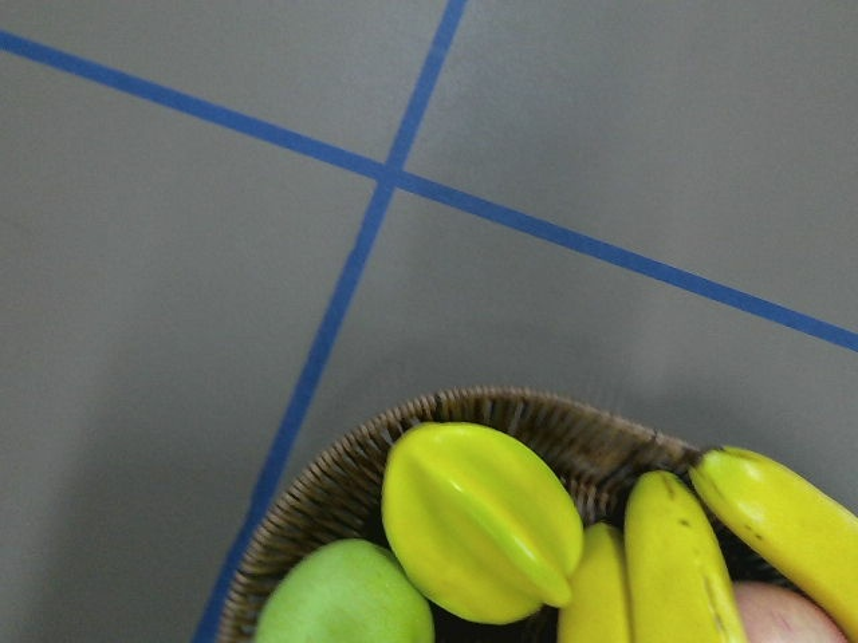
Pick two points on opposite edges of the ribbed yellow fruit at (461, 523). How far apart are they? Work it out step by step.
Real span ≈ 7.9 cm
Edge pixels: (384, 523), (581, 523)
Apparent span = 581 - 384 = 197 px
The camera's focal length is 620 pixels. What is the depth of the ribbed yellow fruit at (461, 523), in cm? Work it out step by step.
Depth = focal length · real span / apparent span = 620 · 7.9 / 197 = 24.9 cm
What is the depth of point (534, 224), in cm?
33.9
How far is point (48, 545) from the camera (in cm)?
28.7
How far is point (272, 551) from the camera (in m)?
0.239
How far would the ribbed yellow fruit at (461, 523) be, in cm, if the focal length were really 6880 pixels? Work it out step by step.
Depth = focal length · real span / apparent span = 6880 · 7.9 / 197 = 275.9 cm
